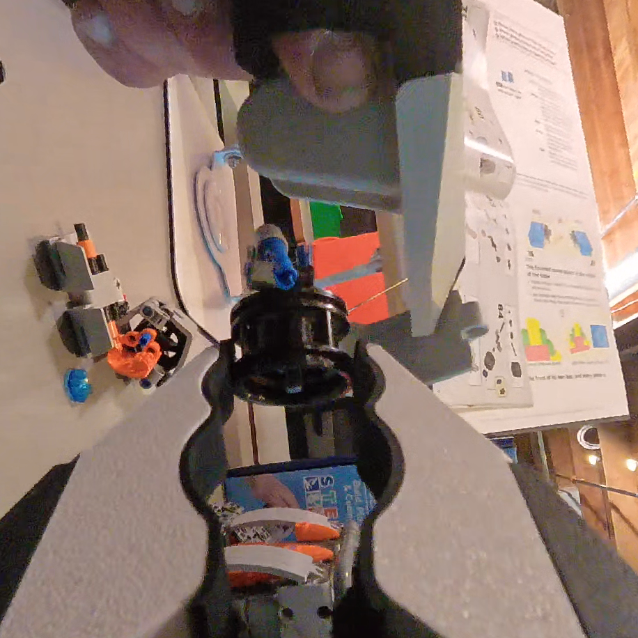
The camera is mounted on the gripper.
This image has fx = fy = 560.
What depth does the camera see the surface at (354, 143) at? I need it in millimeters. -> 156
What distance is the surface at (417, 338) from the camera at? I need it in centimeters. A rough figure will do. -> 16
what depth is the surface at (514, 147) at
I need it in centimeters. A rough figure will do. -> 56
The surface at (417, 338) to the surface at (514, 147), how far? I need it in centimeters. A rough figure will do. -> 45
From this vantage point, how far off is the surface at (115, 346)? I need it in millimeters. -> 279
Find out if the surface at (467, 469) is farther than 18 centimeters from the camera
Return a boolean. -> false
